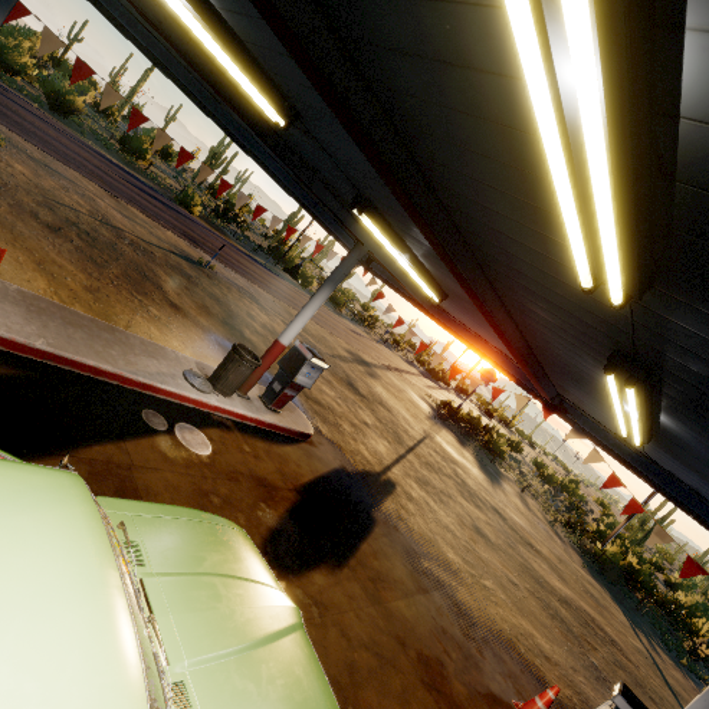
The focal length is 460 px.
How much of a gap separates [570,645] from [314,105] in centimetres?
1403

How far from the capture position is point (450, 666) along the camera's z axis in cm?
727

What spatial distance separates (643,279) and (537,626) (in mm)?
12149

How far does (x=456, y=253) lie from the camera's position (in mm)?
4421

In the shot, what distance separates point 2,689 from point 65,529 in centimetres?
76

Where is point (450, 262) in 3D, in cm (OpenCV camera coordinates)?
(94, -93, 462)

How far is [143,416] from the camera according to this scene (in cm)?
638

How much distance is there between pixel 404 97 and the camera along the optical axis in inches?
102

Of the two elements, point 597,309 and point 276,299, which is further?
point 276,299

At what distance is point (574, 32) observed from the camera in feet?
3.75

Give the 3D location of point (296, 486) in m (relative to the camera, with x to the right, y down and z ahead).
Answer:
(-1.06, 2.32, 8.29)

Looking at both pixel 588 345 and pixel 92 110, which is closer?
pixel 588 345

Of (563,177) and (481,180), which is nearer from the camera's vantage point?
(563,177)

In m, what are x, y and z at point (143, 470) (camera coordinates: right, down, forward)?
(-2.56, 1.39, 5.44)

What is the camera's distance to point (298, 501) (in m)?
7.89

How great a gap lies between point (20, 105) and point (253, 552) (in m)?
20.8

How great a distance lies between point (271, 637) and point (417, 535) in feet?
26.7

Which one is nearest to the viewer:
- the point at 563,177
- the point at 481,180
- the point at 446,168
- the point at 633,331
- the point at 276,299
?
the point at 563,177

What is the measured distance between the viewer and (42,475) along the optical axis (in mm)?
2376

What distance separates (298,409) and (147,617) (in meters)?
8.73

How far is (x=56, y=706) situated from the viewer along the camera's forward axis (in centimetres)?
164

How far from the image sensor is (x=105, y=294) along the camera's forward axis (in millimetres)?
8715

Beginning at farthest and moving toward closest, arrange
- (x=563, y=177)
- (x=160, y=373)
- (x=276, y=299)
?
(x=276, y=299) → (x=160, y=373) → (x=563, y=177)
